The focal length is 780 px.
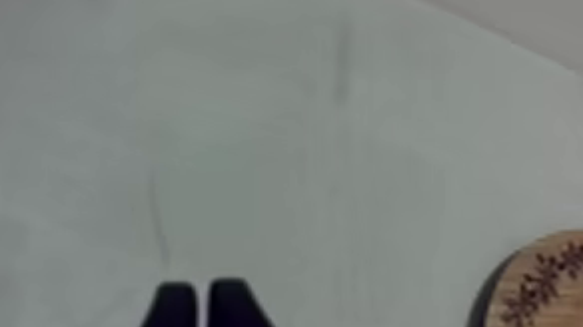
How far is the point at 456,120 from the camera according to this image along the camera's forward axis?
0.549 metres

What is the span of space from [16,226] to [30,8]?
0.601 feet

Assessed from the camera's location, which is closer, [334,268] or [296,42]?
[334,268]

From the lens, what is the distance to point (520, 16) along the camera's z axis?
673 mm

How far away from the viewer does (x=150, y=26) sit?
49.9 cm

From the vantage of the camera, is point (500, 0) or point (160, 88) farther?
point (500, 0)

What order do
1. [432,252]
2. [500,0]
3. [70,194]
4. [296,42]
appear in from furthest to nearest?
[500,0], [296,42], [432,252], [70,194]

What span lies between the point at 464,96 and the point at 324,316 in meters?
0.264

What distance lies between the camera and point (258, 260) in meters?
0.389

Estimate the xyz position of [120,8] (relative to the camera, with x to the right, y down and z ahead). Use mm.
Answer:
(-113, -104, 504)

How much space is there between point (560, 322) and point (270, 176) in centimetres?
18.8

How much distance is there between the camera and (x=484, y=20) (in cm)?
68.0

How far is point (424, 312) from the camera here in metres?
0.401

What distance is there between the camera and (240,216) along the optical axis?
405 millimetres

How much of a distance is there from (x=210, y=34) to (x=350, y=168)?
13.7 cm

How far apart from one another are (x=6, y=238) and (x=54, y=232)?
0.077ft

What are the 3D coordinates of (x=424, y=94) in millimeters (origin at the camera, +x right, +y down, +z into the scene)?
(97, -50, 559)

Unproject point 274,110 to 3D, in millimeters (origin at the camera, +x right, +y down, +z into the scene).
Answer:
(-11, -33, 482)

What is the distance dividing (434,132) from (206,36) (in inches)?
6.63

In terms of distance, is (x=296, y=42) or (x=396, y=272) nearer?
(x=396, y=272)

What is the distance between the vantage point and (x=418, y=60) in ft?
1.942

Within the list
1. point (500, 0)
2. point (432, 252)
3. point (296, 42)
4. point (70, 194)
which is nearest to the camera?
point (70, 194)

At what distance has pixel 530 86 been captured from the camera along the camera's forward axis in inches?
24.99
